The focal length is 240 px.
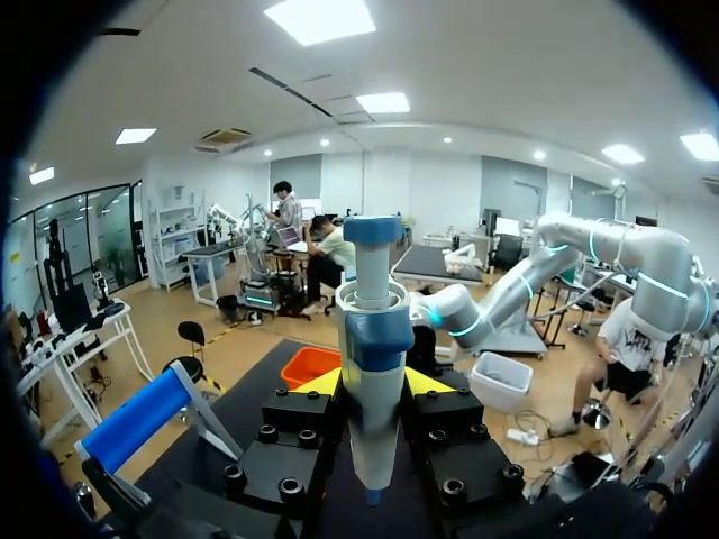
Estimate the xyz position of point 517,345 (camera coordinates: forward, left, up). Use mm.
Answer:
(1936, -1406, -617)

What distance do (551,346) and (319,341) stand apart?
244.6 cm

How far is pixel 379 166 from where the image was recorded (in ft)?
15.643

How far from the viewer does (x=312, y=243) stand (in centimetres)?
241.0

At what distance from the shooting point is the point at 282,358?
760 mm

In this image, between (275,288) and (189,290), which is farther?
(189,290)

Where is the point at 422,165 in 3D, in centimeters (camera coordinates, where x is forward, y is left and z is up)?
(462.0, -110.7, 248.9)

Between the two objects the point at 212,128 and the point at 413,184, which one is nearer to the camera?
the point at 212,128

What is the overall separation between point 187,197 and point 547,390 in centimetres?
612.1

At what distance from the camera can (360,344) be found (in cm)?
7.3

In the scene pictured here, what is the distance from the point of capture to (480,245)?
14.499 feet

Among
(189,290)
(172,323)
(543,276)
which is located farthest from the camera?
(189,290)

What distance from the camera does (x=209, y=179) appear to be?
3962 mm

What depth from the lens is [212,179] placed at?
13.291 feet

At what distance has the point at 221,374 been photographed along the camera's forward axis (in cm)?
159.3

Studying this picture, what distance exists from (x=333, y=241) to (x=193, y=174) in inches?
151.75

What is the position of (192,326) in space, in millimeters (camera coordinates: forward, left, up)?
(1192, 1140, -286)

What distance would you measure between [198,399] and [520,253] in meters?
4.219

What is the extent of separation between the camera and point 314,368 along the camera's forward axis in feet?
2.283

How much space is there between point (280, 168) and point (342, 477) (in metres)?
6.625

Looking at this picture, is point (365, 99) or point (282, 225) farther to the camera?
point (282, 225)

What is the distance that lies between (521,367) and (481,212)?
13.469ft

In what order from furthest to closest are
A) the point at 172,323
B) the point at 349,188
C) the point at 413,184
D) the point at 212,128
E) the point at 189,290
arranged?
the point at 349,188 > the point at 413,184 > the point at 189,290 > the point at 212,128 > the point at 172,323
